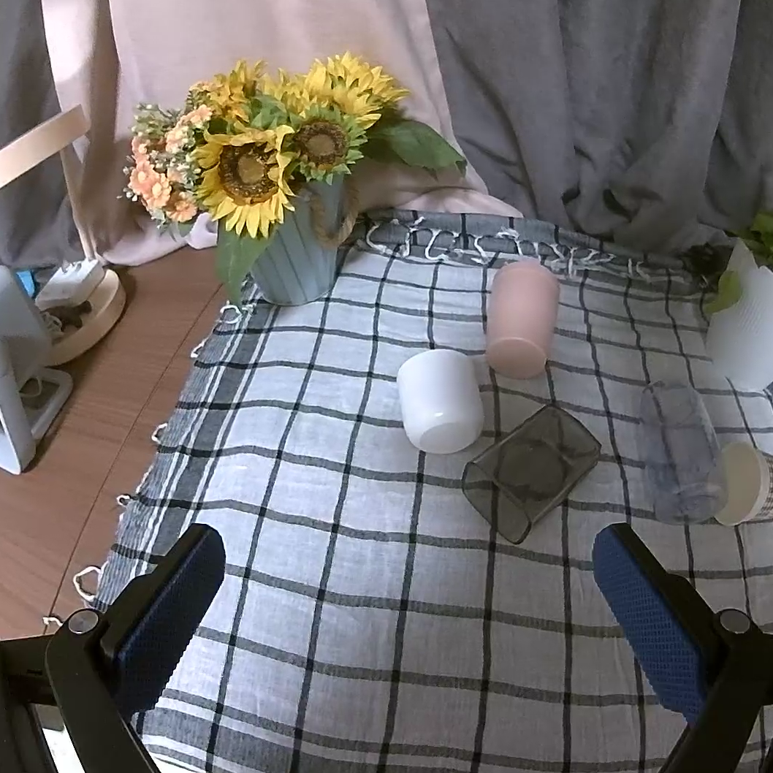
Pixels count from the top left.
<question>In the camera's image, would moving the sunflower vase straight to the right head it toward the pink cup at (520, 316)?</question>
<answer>yes</answer>
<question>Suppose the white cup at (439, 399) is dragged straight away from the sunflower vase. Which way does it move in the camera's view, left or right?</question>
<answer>right</answer>
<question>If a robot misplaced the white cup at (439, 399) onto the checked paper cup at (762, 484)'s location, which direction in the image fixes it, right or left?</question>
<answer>left</answer>
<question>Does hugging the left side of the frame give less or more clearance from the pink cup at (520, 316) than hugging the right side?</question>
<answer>more</answer>
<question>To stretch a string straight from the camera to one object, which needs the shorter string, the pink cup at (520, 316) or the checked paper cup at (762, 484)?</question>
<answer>the checked paper cup</answer>
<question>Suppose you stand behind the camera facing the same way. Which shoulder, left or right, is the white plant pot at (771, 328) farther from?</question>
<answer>left</answer>
